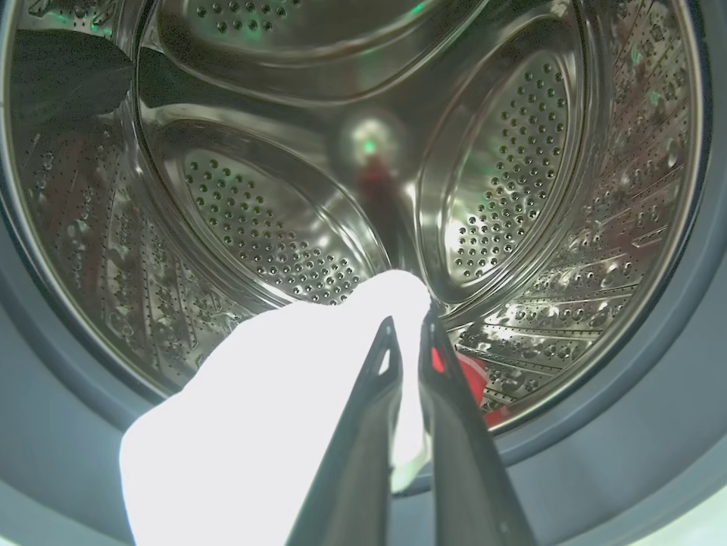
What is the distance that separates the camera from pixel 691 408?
0.428 feet

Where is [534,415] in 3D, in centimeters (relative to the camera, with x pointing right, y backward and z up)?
(9.8, -19.7, -8.2)

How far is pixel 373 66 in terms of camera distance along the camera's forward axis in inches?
14.86

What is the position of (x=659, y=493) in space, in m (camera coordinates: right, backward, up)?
(0.123, -0.132, -0.092)

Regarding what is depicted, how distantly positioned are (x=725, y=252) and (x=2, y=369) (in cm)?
28.2

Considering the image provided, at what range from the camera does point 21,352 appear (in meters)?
0.161

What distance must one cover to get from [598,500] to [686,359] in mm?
75

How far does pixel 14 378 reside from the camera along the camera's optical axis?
0.153 metres

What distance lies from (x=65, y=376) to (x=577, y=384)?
0.829 feet

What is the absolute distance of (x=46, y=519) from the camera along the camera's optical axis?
0.148m

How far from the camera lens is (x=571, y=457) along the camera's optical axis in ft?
0.547

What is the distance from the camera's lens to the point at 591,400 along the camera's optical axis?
0.174m

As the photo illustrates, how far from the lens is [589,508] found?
14.8 cm

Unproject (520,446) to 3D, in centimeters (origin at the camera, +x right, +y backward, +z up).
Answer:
(8.8, -19.1, -9.7)

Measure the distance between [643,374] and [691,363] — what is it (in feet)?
0.078

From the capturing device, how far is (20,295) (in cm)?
16.9
